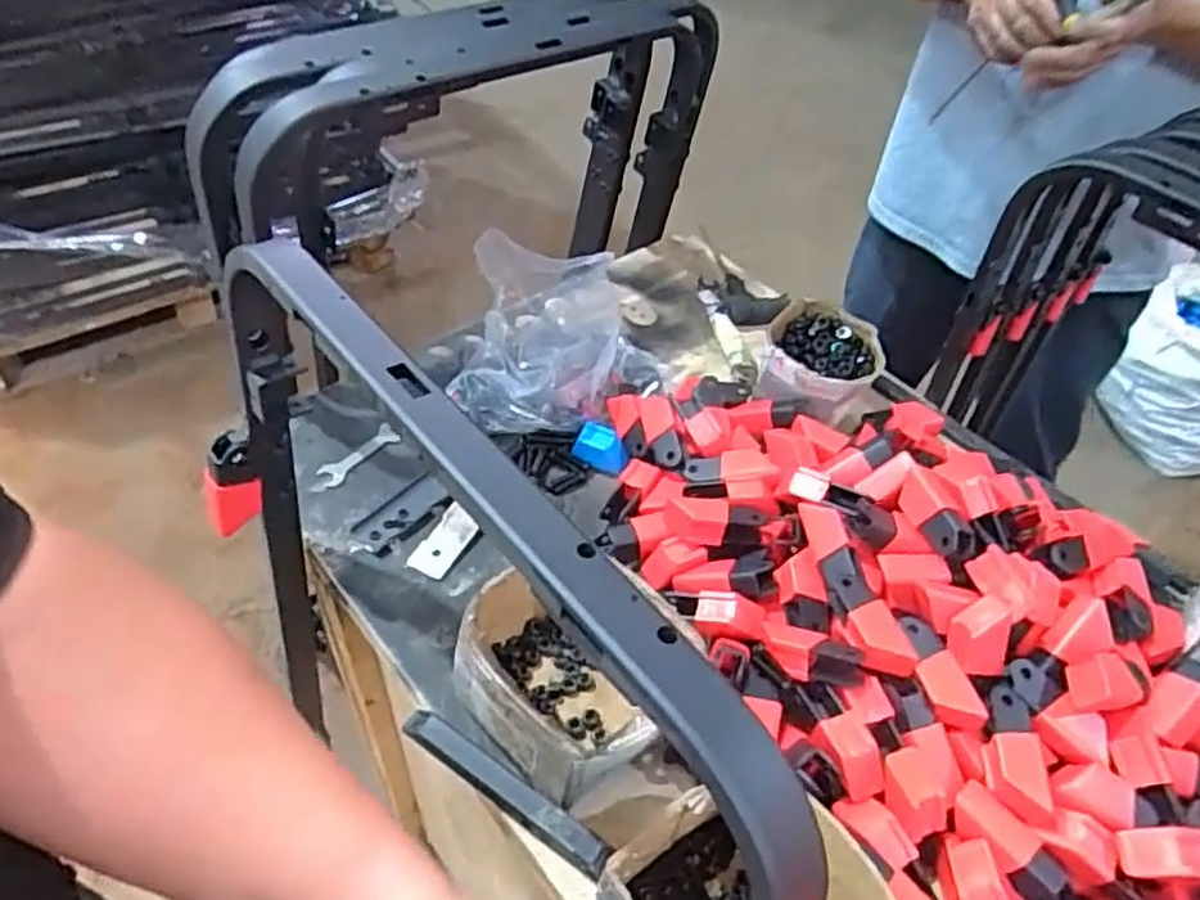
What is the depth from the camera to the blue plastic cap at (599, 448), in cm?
80.4
